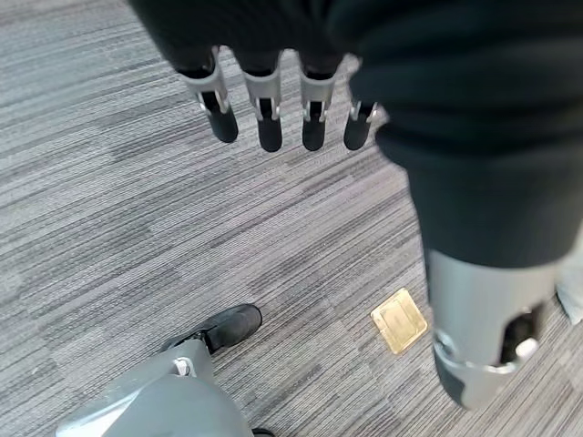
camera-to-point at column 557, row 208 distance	0.06 m.
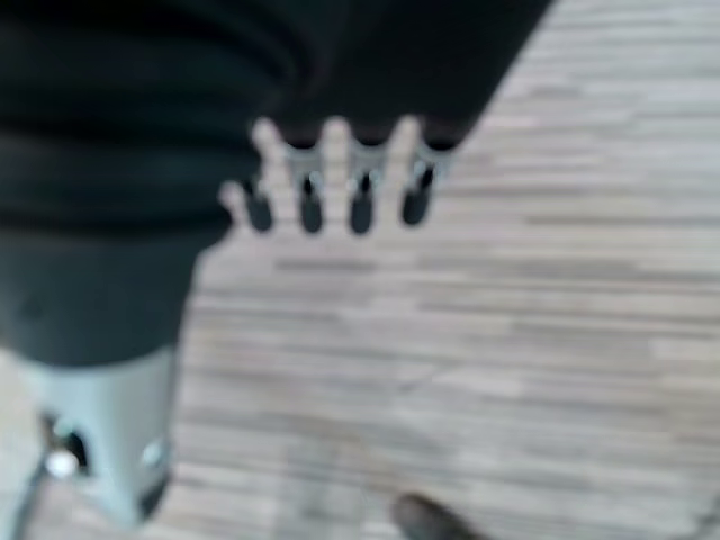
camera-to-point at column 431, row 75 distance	0.07 m.
